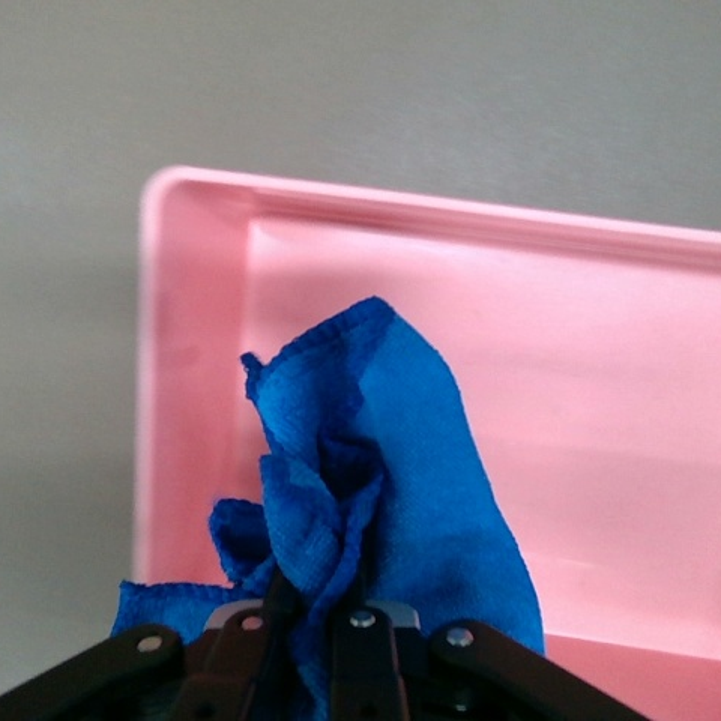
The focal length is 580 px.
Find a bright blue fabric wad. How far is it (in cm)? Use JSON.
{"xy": [374, 458], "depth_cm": 13.6}
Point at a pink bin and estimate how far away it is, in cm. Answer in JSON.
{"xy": [645, 368], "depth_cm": 29.7}
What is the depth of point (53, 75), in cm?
29.2
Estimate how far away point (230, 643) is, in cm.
11.0
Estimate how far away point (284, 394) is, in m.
0.135
